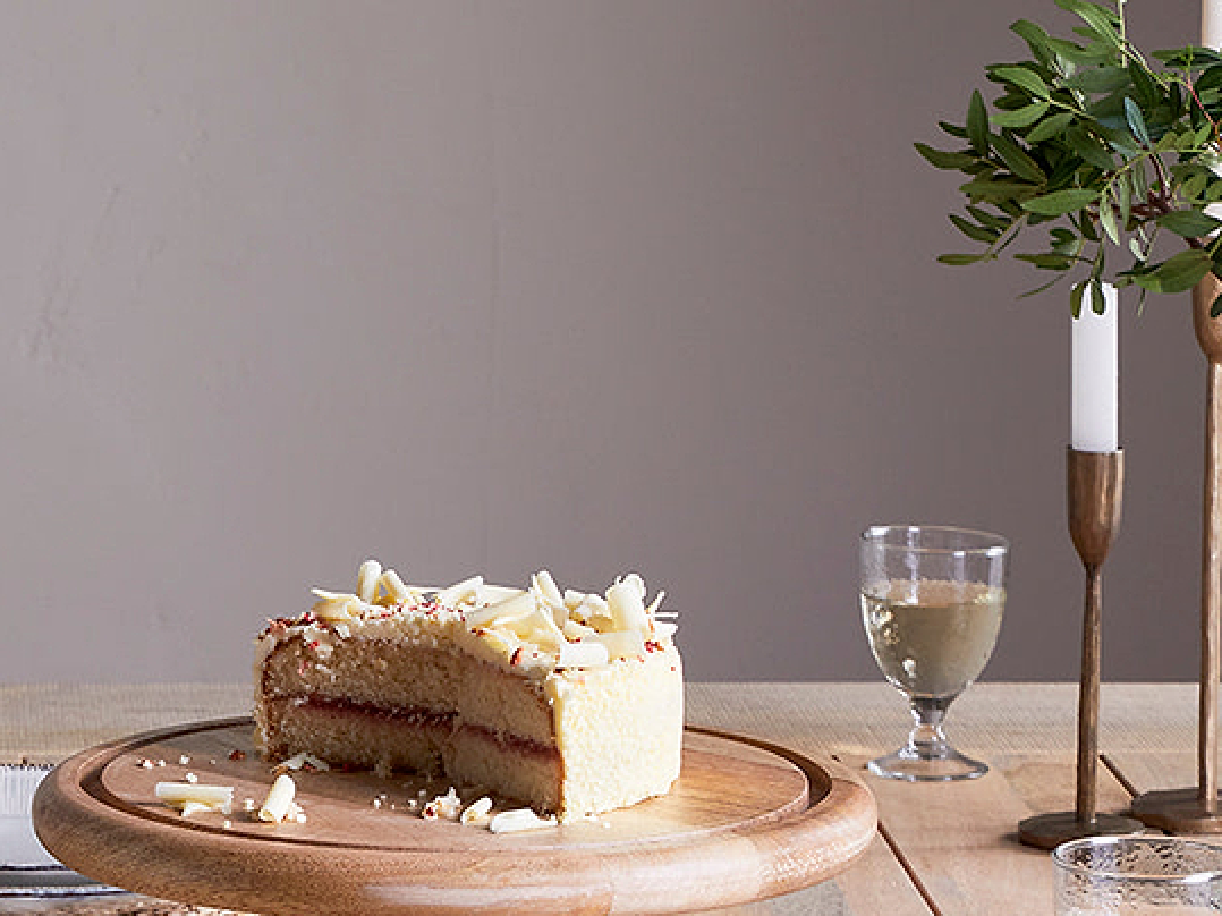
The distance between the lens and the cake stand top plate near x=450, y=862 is 1.62 meters.
